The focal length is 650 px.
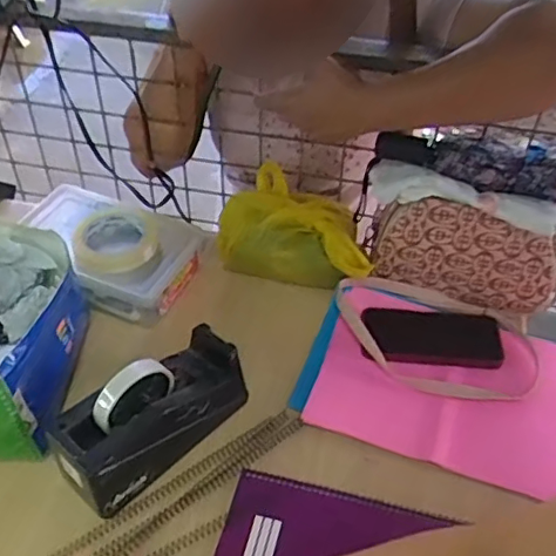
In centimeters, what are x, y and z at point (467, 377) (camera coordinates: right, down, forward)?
(22.8, 11.9, 78.8)

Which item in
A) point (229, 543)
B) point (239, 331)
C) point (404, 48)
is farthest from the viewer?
point (239, 331)

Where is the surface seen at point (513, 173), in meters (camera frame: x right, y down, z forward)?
(0.278, -0.124, 0.780)

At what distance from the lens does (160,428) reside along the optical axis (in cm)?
64.2

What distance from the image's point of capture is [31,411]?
25.80 inches

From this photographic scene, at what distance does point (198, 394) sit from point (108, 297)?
216 millimetres

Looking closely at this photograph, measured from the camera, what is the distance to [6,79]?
926mm

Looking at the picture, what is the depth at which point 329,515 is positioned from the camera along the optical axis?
0.65 meters

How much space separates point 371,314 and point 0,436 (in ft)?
1.48

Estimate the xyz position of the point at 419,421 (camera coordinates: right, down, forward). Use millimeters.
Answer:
(162, 165, 750)

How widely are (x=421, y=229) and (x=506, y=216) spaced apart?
0.10 metres

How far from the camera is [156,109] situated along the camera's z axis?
3.002 feet

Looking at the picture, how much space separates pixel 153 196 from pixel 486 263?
0.50 meters

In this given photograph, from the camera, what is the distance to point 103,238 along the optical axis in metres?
0.93

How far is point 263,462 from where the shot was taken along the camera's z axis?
2.281 ft

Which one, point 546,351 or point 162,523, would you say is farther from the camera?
point 546,351

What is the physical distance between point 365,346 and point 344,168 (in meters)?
0.31

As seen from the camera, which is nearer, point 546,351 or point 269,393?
point 546,351

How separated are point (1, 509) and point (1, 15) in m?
0.59

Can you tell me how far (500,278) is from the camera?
849 millimetres

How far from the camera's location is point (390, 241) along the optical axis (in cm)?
84.2

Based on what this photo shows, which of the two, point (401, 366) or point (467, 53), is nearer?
point (467, 53)

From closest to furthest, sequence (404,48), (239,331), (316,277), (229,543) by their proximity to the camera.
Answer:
(229,543) → (404,48) → (316,277) → (239,331)
